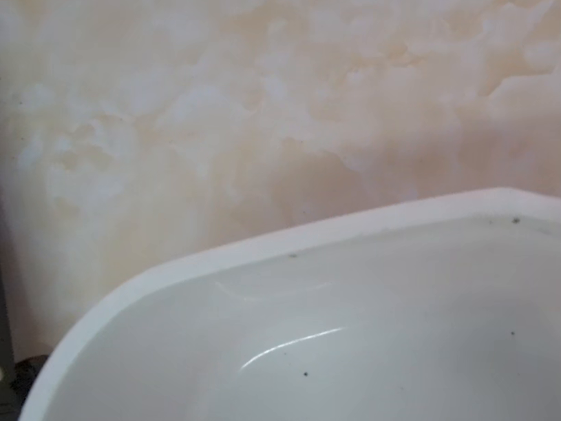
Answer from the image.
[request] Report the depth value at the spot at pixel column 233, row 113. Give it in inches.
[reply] Close to 7.8 inches.
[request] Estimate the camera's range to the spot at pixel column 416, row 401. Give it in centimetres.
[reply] It's about 14.7 centimetres away.
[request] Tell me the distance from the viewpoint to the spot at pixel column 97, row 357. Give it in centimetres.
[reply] Estimated at 12.4 centimetres.
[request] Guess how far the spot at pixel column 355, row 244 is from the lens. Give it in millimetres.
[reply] Looks like 103 millimetres.
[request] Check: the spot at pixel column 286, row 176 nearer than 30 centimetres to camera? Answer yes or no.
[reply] yes
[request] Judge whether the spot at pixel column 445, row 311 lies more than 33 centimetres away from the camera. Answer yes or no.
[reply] no
